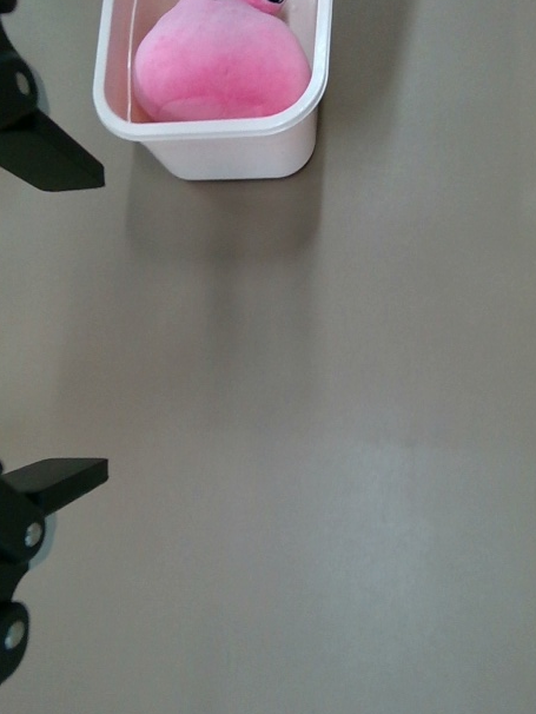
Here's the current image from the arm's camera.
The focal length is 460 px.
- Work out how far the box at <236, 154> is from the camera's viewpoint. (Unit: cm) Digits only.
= 48.2
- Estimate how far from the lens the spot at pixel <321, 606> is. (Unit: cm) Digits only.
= 48.4
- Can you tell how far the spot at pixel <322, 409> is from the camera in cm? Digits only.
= 51.2
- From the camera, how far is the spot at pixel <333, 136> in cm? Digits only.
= 55.4
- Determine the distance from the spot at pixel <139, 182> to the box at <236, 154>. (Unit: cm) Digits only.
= 18.0
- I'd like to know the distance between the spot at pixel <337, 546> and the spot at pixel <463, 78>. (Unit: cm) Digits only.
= 55.7
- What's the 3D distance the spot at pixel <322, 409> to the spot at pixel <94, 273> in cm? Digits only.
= 34.1
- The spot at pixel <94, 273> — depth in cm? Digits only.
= 59.1
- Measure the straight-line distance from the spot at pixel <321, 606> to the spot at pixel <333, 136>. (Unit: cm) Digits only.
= 54.1
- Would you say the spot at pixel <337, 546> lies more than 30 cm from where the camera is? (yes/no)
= yes
